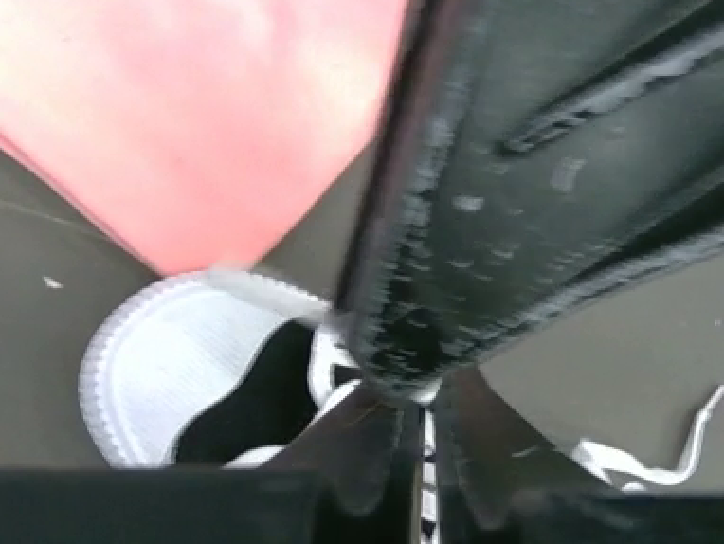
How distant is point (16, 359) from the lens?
0.28m

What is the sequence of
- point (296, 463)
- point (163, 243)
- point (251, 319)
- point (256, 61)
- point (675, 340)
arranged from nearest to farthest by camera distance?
point (296, 463) < point (251, 319) < point (163, 243) < point (256, 61) < point (675, 340)

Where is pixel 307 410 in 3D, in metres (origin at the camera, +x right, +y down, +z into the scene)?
(-0.018, 0.046, 0.253)

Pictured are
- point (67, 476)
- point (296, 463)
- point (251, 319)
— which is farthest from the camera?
point (251, 319)

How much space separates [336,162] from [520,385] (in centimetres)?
12.7

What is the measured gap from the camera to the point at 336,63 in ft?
1.09

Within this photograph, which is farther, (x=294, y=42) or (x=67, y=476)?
(x=294, y=42)

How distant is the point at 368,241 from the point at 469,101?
0.88 inches

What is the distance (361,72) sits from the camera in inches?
13.08

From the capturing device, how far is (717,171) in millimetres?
88

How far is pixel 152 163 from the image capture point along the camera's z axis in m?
0.30

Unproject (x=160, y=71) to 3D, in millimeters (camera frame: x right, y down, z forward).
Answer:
(-83, -84, 312)

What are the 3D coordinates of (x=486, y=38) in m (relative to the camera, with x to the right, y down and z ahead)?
(0.013, -0.024, 0.076)

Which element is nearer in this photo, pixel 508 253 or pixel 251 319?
pixel 508 253

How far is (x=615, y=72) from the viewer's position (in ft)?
0.26

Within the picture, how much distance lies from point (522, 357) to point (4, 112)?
0.767ft

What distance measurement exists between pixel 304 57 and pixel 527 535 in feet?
1.04

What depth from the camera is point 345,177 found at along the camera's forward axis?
0.34 metres

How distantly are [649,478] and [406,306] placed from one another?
0.28 metres

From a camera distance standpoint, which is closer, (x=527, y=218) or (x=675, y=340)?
(x=527, y=218)

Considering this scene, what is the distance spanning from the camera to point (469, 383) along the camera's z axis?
111 millimetres

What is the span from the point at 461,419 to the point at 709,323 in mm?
313

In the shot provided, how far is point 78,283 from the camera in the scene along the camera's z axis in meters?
0.29
